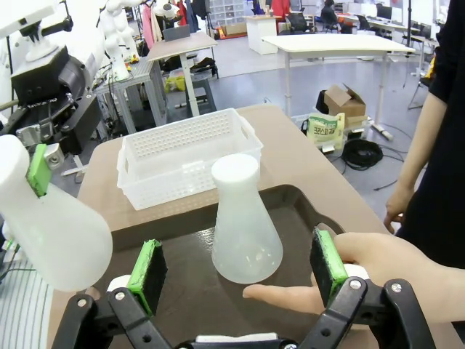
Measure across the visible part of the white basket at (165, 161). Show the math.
Actual size ≈ 28.5 cm
Edge pixels: (118, 177), (256, 137)
Apparent size = √((256 - 118)² + (177 - 137)²) = 144 px
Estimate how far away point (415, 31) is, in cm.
369.8
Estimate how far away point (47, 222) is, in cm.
17.0
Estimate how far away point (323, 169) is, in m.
0.533
